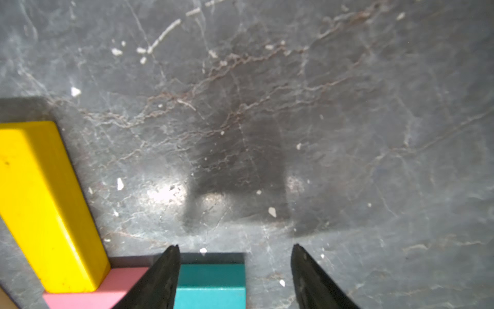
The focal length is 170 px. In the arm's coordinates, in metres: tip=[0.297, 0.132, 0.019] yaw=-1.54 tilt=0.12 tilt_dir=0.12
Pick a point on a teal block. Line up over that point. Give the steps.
Teal block: at (211, 284)
Where the gripper would land: (240, 237)
Error right in the picture ≈ -0.018 m
Error up in the picture ≈ -0.023 m
Picture right, in the arm's axes = (cos(yaw), sin(yaw)) = (cos(-1.54), sin(-1.54)) = (0.031, -1.000)
Picture up, in the arm's axes = (-sin(yaw), cos(yaw)) = (1.000, 0.031)
Move = error right × picture right + error up × picture up = -0.018 × (0.031, -1.000) + (-0.023) × (1.000, 0.031) = (-0.024, 0.017) m
New position = tip + move = (0.297, 0.132) + (-0.024, 0.017) = (0.273, 0.149) m
Distance to move = √((-0.024)² + 0.017²) = 0.029 m
Lined up before the move (within 0.02 m)? 0.029 ≥ 0.02, so no
